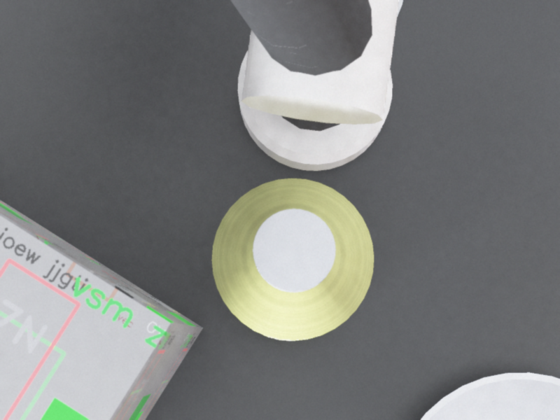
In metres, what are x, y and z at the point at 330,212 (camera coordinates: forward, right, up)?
(0.593, 0.020, -0.001)

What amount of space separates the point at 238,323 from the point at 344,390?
0.202 ft

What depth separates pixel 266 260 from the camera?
553mm

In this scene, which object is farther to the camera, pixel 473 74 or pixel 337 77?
pixel 473 74

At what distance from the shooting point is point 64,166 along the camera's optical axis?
0.75m

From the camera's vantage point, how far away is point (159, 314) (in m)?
0.54

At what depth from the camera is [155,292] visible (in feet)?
2.45

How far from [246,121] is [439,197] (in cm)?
10.5

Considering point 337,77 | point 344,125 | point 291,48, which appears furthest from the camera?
point 344,125

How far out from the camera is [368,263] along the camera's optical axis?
1.992 ft

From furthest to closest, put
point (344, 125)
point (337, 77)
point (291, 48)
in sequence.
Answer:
point (344, 125) > point (337, 77) > point (291, 48)

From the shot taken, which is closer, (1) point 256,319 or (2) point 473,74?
(1) point 256,319

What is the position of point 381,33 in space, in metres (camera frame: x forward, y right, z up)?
(0.584, 0.039, 0.068)

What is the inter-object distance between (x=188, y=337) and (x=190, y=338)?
0.02 metres

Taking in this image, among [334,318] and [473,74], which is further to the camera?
[473,74]

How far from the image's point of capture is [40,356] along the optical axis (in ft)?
1.76

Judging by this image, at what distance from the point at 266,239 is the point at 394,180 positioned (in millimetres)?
209

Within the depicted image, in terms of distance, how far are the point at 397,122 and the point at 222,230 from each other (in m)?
0.17

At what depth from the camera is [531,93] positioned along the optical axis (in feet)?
2.48

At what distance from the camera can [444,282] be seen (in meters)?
0.75

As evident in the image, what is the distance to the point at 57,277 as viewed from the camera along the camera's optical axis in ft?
1.77

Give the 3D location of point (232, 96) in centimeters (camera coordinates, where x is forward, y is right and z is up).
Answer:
(75.5, -2.4, 5.6)

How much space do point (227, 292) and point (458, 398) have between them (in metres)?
0.17
